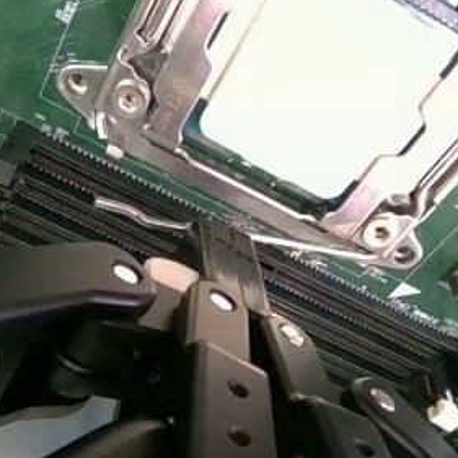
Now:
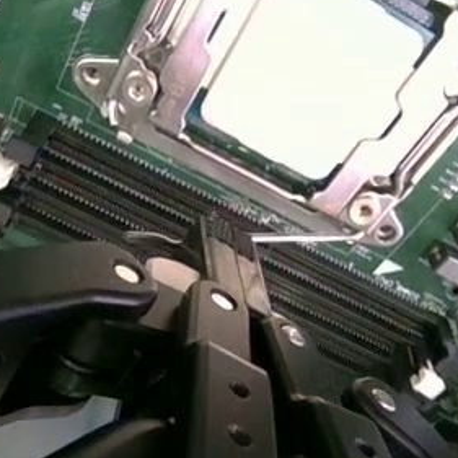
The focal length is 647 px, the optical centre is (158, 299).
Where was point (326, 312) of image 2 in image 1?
[336, 337]
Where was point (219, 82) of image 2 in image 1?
[220, 92]
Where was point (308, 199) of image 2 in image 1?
[319, 219]
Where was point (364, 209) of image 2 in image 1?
[380, 231]
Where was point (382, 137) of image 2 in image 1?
[402, 153]
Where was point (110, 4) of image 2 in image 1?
[96, 4]
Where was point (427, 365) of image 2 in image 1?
[446, 396]
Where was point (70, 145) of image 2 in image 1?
[55, 160]
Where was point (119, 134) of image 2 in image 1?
[109, 148]
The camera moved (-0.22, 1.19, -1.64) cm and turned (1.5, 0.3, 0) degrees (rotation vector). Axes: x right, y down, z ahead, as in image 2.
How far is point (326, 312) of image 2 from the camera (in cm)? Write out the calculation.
Same point in image 1: (336, 337)
Lens distortion: small
Corrected for the turn = (336, 337) rotated by (-1.5, -0.3, 0) degrees = (333, 354)
Shift in y = 354 - 312 = 42 px
Pixels from centre = 354 - 299 = 55 px
Depth = (focal length · move down - pixels from centre · move ahead) / shift = (647 · 1.19 - 55 · (-1.64)) / 42 = (769.93 - (-90.2)) / 42 = 860.13 / 42 = 20.5 cm
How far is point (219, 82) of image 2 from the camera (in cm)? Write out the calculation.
Same point in image 1: (220, 92)
Lens distortion: small
Corrected for the turn = (220, 92) rotated by (-1.5, -0.3, 0) degrees = (216, 111)
Shift in y = 111 - 82 = 29 px
Pixels from centre = 111 - 299 = -188 px
Depth = (focal length · move down - pixels from centre · move ahead) / shift = (647 · 1.19 - (-188) · (-1.64)) / 29 = (769.93 - 308.32) / 29 = 461.61 / 29 = 15.9 cm
